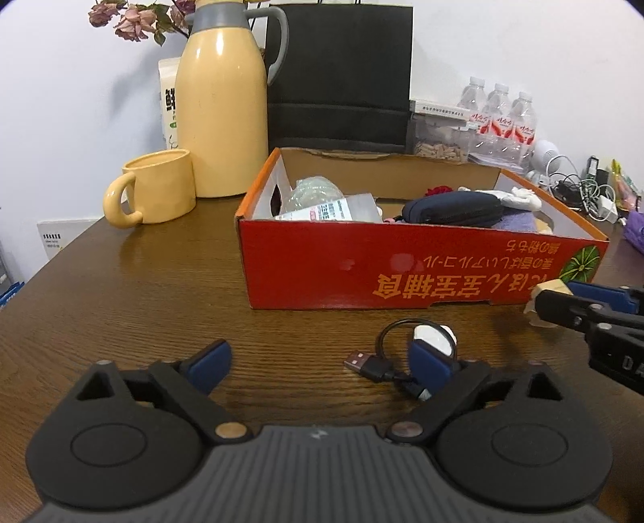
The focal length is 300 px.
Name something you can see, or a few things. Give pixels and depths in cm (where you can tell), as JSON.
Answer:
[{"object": "black paper bag", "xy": [342, 77], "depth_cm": 43.6}, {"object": "yellow mug", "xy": [155, 187], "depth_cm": 31.4}, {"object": "white round charger", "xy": [433, 337]}, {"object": "red cardboard box", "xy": [403, 270], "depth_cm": 19.1}, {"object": "dark pouch", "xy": [453, 209], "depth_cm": 20.1}]

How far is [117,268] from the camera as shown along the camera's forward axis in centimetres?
25.3

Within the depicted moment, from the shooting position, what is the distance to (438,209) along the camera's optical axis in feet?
0.669

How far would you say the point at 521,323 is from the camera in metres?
0.199

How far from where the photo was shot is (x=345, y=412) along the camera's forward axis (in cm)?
14.5

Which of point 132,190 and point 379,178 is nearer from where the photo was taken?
point 132,190

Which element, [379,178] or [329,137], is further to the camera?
[329,137]

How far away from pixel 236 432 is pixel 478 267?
19.1cm

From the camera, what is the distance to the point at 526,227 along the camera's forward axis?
20.4 cm

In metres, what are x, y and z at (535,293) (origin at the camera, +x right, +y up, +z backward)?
(0.138, -0.015, -0.157)

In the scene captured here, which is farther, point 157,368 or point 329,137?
point 329,137

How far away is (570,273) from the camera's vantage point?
7.88 inches

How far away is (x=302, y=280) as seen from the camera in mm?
195

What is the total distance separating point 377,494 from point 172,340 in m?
0.180

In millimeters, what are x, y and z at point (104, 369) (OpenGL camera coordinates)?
(-70, -32, -75)

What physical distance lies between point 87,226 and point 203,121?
2.348ft

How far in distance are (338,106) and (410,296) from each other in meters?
0.396

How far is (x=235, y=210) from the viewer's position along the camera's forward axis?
36.8 centimetres
